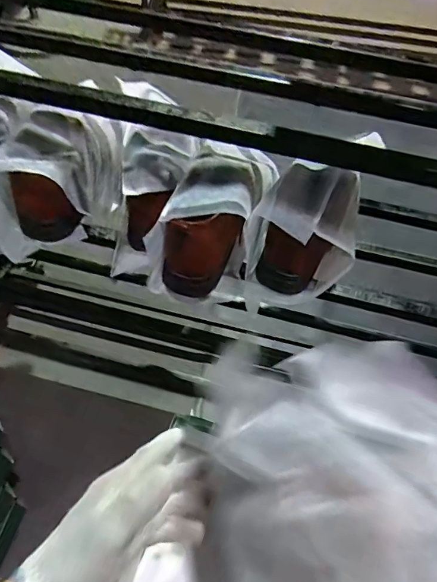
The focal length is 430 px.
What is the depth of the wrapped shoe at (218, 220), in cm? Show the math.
Edges: (235, 145), (178, 299)
Actual size across the view ≈ 23.5 cm
Size in pixels = √((235 − 178)² + (299 − 145)²) = 164 px
Distance from the camera = focal length × actual size / size in pixels = 430 × 23.5 / 164 = 61.6 cm
